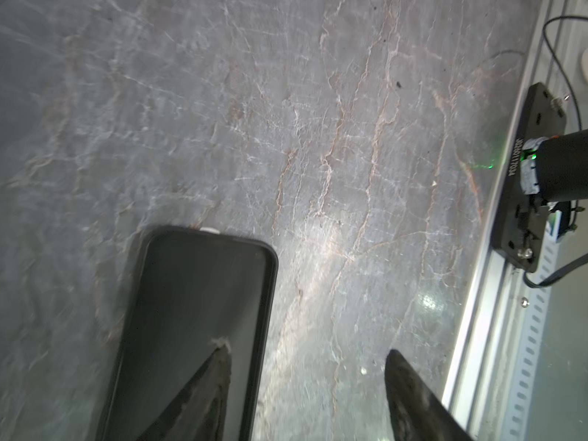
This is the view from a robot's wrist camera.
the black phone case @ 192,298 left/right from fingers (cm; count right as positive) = -6.5
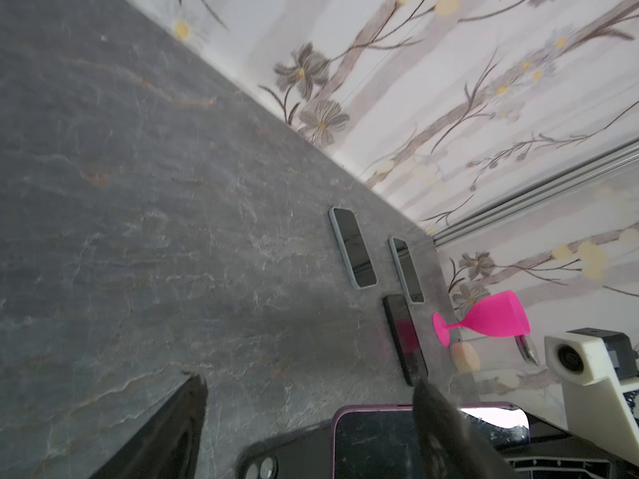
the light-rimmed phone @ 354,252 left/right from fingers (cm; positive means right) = 8.6
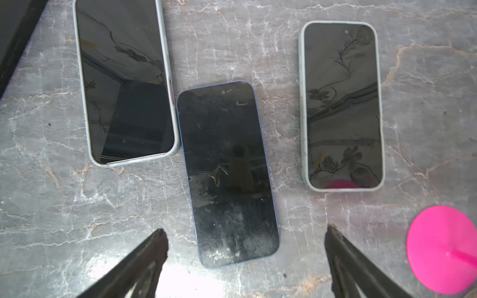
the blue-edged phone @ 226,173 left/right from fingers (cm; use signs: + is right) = -1.4
